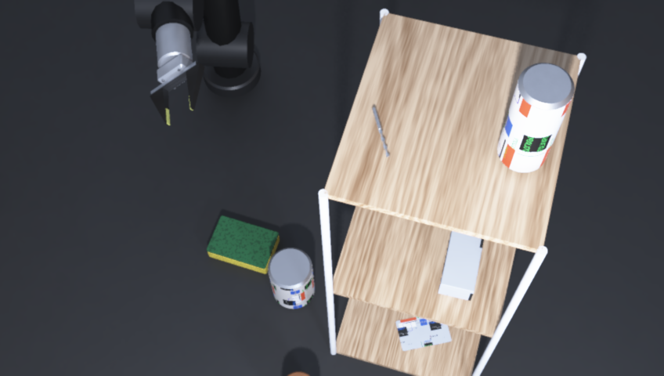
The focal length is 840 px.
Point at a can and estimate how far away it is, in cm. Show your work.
Pixel: (291, 277)
Edges: (270, 280), (312, 275)
Apparent span = sqrt((312 - 270)^2 + (280 - 275)^2) = 42 px
Physical span ≈ 7.1 cm
Depth = focal length * physical span / apparent span = 840 * 7.1 / 42 = 142.0 cm
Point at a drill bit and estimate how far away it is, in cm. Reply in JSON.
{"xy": [380, 130], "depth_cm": 92.2}
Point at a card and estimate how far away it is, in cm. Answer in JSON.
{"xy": [421, 333], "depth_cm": 144.1}
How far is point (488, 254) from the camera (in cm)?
118.1
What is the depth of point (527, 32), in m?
1.733
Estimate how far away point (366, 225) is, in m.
1.205
